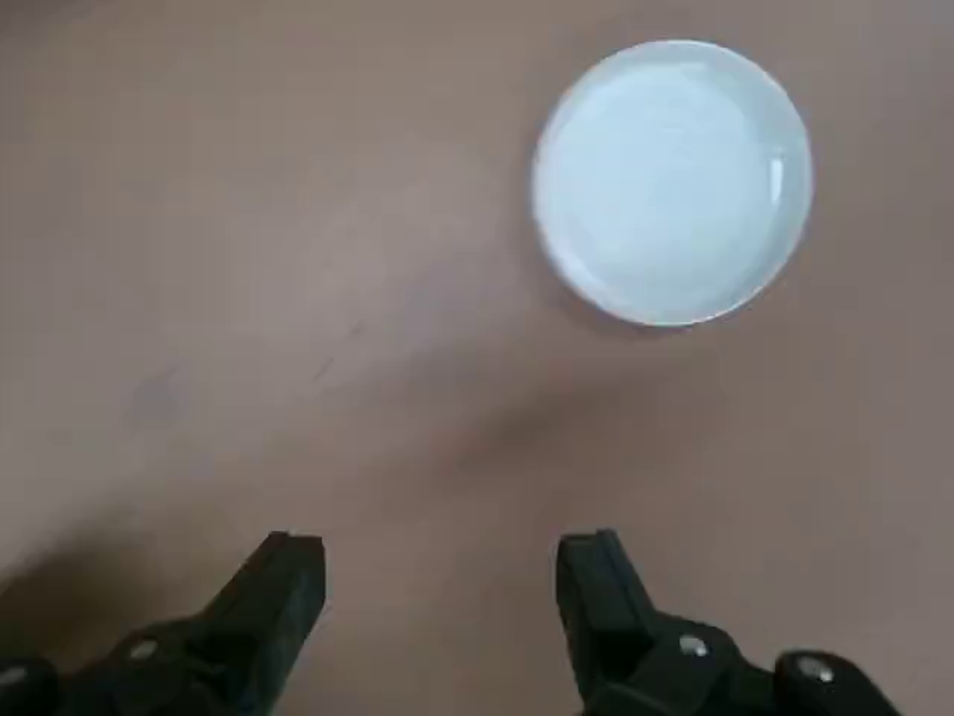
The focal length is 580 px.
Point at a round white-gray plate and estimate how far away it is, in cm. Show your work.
Position in the image: (671, 179)
Endpoints: (672, 41), (672, 325)
Size in the image = 325 - 41 = 284 px
Real size ≈ 18.8 cm
Distance from the camera = focal length * real size / size in the image = 580 * 18.8 / 284 = 38.4 cm
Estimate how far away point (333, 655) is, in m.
0.44
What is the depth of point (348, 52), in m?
0.39
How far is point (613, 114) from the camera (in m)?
0.39
